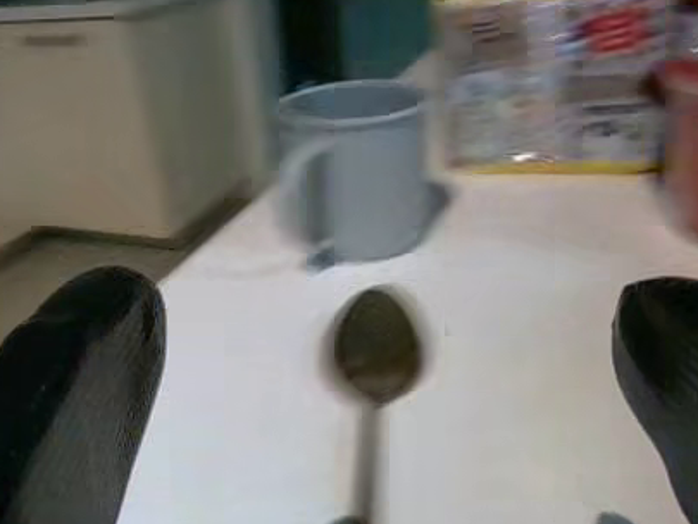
For this image, determine the depth of the spoon at x=373, y=409. No need to be exact. Answer: approx. 10 inches
Given pixel x=104, y=362 and pixel x=686, y=107, return the one closer to the camera. Answer: pixel x=104, y=362
Is pixel x=124, y=480 nearer the camera than pixel x=676, y=131, or is it the reverse? Answer: pixel x=124, y=480
What's the length of the vector from the spoon at x=373, y=409 to pixel x=686, y=107? No need to be exact. Answer: approx. 9 inches
Find the distance between pixel x=686, y=486 and pixel x=124, y=480. No need to be exact. Answer: approx. 3 inches
What depth would a depth sensor at the camera report for pixel x=504, y=26? No need to be exact. Answer: approx. 16 inches
distance from camera to pixel x=686, y=486? No need to be exact. Answer: approx. 3 inches
How far is pixel x=629, y=92 from me, looking through this camera? No need to be exact. Answer: approx. 16 inches
